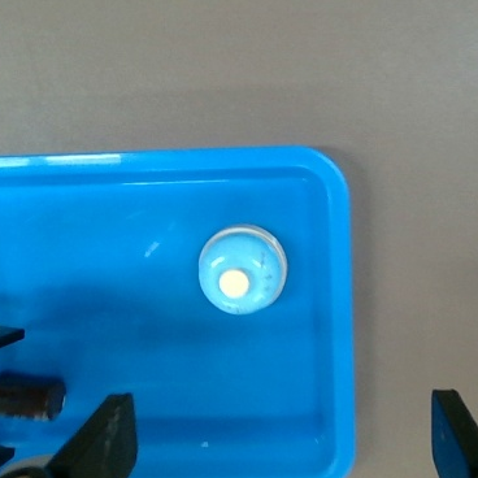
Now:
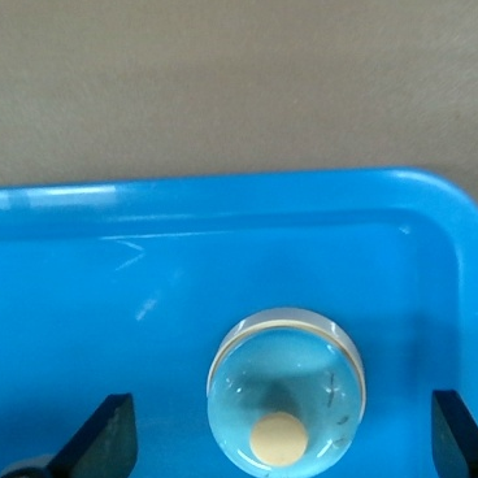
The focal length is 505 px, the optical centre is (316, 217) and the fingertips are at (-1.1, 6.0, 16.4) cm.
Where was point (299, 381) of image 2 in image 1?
[246, 255]
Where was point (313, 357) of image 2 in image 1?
[254, 245]
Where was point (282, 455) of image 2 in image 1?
[235, 290]
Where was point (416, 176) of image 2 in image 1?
[311, 151]
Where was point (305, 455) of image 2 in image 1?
[248, 292]
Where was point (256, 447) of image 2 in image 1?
[222, 285]
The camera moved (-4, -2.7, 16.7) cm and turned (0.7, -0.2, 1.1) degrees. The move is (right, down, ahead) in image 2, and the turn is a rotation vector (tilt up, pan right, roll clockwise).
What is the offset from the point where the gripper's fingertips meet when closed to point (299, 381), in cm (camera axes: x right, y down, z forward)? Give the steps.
Match in image 1: (246, 255)
Lens distortion: small
With the camera's turn undone = (246, 255) rotated by (-0.7, 0.2, -1.1) degrees = (249, 263)
Shift in y = 263 - 381 = -118 px
Pixels from centre = 263 - 217 = 46 px
Depth = (focal length * move down - pixels from centre * move ahead) / shift = (505 * (-2.7) - 46 * 16.7) / (-118) = (-1363.5 - 768.2) / (-118) = -2131.7 / (-118) = 18.1 cm
Right of the camera = (x - centre x) * depth / focal length = (299 - 316) * 18.1 / 505 = -0.6 cm
Down from the camera = (y - centre y) * depth / focal length = (381 - 217) * 18.1 / 505 = 5.9 cm
From the fingertips = (right, down, depth) - fingertips = (-0.6, 5.9, 18.1) - (-1.1, 6.0, 16.4) = (0.5, -0.1, 1.7) cm
Would closing now pinch that exact spot? no
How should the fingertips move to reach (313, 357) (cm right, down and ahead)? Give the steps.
Match in image 1: (254, 245)
Lens distortion: small
With the camera's turn undone = (254, 245) rotated by (-0.7, 0.2, -1.1) degrees = (256, 252)
Shift in y = 252 - 357 = -105 px
Pixels from centre = 252 - 217 = 35 px
Depth = (focal length * move down - pixels from centre * move ahead) / shift = (505 * (-2.7) - 35 * 16.7) / (-105) = (-1363.5 - 584.5) / (-105) = -1948 / (-105) = 18.6 cm
Right of the camera = (x - centre x) * depth / focal length = (313 - 316) * 18.6 / 505 = -0.1 cm
Down from the camera = (y - centre y) * depth / focal length = (357 - 217) * 18.6 / 505 = 5.2 cm
From the fingertips = (right, down, depth) - fingertips = (-0.1, 5.2, 18.6) - (-1.1, 6.0, 16.4) = (1.0, -0.8, 2.2) cm
Would closing now pinch that exact spot? no
